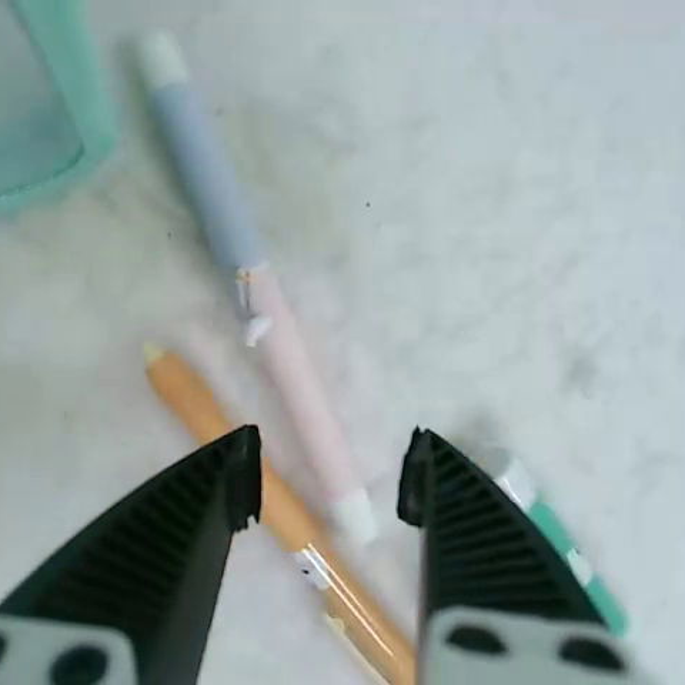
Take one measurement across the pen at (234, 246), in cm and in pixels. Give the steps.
Physical size ≈ 14.6 cm
Edges: (146, 37), (361, 544)
Size in pixels = √((361 - 146)² + (544 - 37)²) = 551 px
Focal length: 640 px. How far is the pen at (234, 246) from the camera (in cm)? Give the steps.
Distance from the camera = focal length × physical size / size in pixels = 640 × 14.6 / 551 = 17.0 cm
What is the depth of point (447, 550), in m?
0.09
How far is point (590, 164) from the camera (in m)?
0.19
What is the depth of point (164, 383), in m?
0.17
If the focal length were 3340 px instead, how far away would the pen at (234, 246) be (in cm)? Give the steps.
Distance from the camera = focal length × physical size / size in pixels = 3340 × 14.6 / 551 = 88.5 cm
